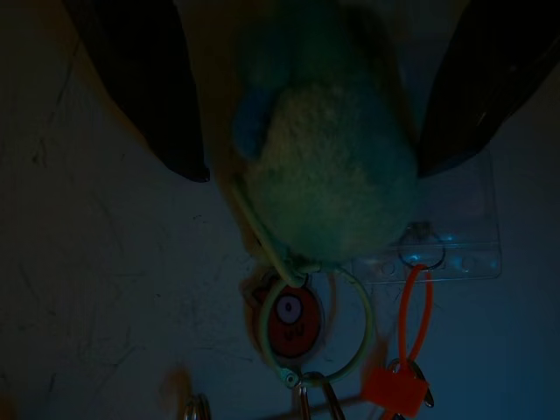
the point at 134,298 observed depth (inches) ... 4
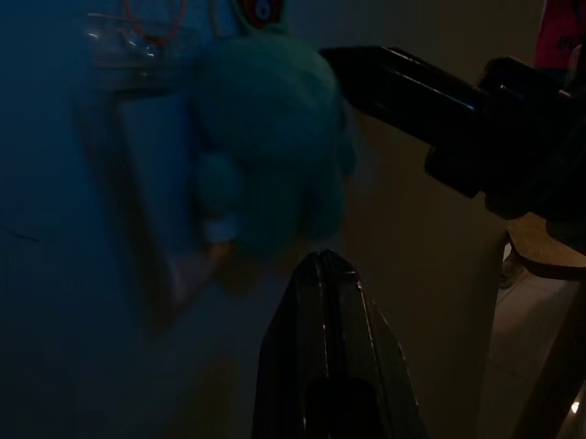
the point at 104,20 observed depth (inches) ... 5
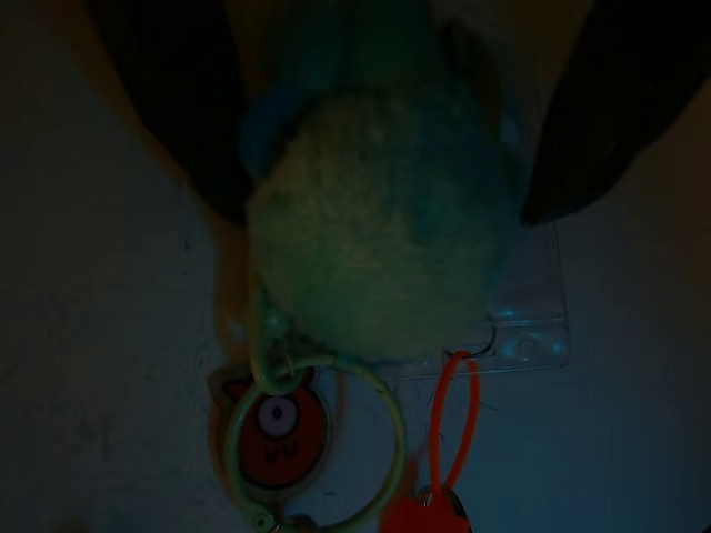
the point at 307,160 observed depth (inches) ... 3
